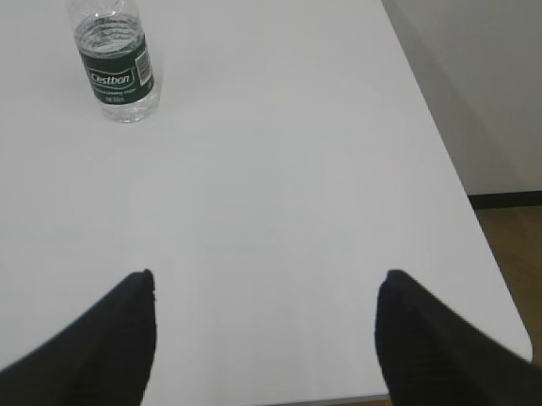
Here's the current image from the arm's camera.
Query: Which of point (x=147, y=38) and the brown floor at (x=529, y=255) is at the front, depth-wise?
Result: Point (x=147, y=38), I think.
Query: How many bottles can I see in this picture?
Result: There is one bottle in view.
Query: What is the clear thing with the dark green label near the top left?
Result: It is a bottle with a label that reads "Cestbon".
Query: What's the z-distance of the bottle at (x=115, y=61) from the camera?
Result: Somewhere near 39.9 cm.
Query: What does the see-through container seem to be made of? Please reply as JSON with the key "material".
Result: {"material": "clear plastic"}
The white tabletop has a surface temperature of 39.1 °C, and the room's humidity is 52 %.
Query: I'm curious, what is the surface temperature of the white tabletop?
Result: The white tabletop's surface temperature is 39.1 °C.
